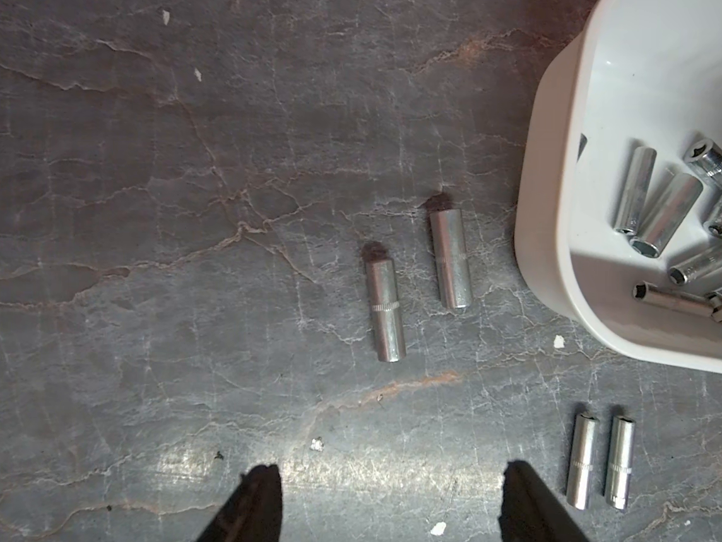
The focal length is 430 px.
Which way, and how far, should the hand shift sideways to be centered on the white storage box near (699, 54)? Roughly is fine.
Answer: Right: 171 mm.
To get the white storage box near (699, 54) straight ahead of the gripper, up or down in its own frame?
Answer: Up.
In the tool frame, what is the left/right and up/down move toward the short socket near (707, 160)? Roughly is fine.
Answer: Right: 187 mm, then up: 16 mm.
